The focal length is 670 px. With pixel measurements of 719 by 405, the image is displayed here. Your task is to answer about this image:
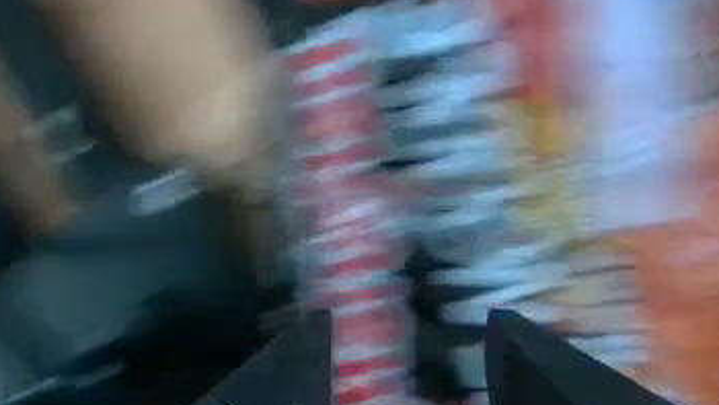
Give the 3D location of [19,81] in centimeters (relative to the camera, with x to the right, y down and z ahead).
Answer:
(-10.2, -3.6, 19.6)

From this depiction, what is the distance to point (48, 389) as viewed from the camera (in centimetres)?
17.2

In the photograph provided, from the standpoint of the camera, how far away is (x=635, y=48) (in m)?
0.146

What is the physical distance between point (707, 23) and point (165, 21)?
13.3 centimetres

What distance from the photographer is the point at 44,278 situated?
0.661 feet

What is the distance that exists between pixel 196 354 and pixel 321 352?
0.110 metres

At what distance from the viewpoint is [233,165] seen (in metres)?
0.186

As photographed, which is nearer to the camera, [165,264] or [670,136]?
[670,136]

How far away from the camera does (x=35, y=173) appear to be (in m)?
0.204

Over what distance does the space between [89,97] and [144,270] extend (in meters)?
0.053

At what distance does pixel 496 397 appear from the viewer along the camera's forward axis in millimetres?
98

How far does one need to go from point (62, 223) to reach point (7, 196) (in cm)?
2.3

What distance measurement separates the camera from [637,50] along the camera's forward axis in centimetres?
14.6

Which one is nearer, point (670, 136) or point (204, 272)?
point (670, 136)

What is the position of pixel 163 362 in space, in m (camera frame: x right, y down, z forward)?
(-0.058, 0.047, 0.192)

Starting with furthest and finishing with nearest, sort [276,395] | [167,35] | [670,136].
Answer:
[167,35] > [670,136] > [276,395]

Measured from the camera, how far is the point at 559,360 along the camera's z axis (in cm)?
8.5
